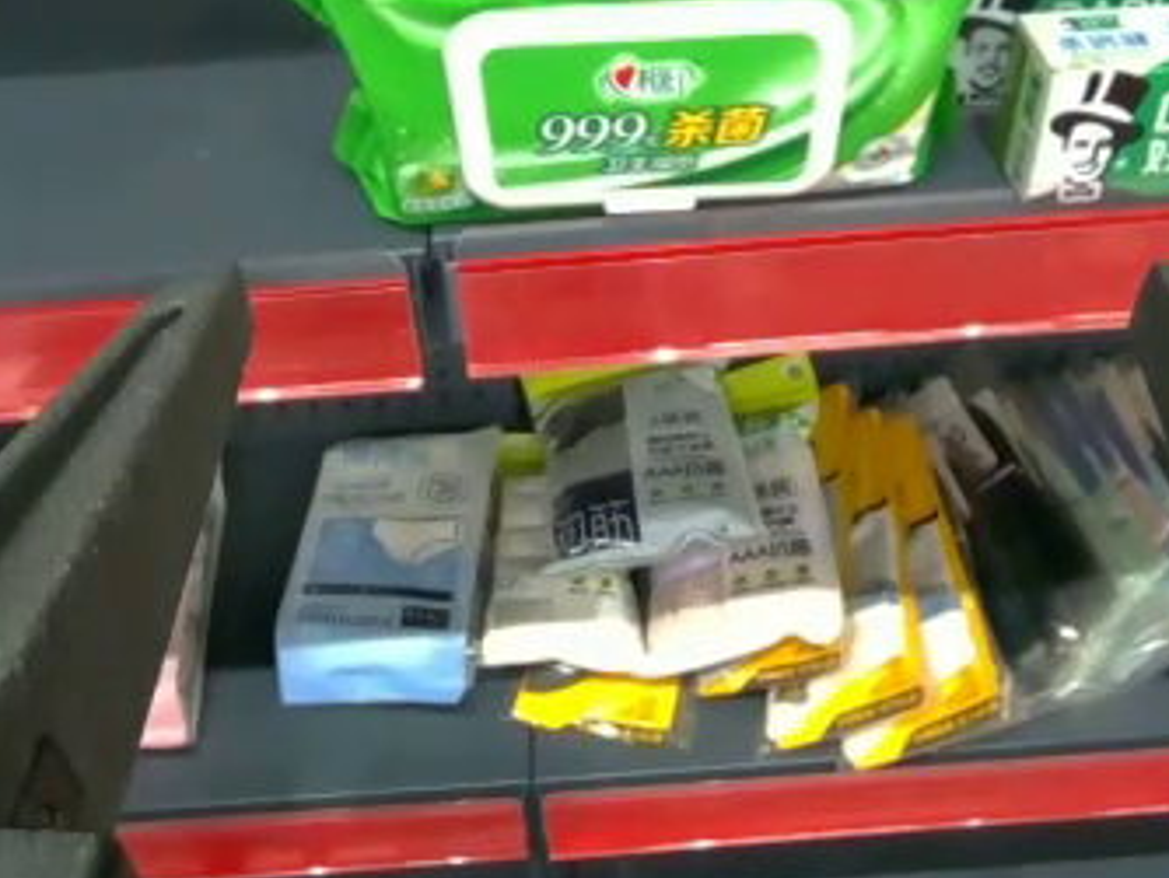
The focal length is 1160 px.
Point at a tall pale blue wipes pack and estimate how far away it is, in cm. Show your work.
Position in the image: (379, 592)
Edge pixels: (369, 703), (398, 438)
Span in pixels = sqrt((398 - 369)^2 + (703 - 438)^2) = 267 px
Real span ≈ 17.6 cm
Distance = focal length * real span / span in pixels = 1160 * 17.6 / 267 = 76.5 cm
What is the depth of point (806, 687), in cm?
67.0
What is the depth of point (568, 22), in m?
0.322
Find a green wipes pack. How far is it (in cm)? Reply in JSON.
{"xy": [645, 29], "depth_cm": 32.3}
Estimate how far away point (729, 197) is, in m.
0.381
